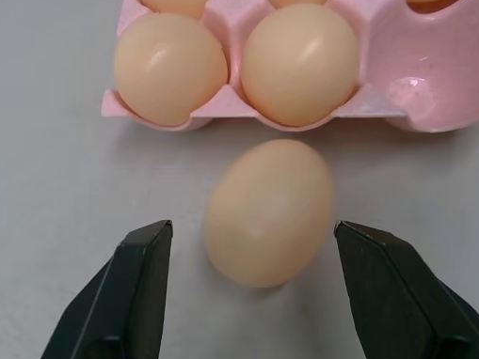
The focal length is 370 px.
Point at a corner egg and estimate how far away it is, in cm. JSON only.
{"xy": [169, 60], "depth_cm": 11.3}
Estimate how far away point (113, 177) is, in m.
0.146
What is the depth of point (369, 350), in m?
0.081
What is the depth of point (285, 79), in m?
0.107
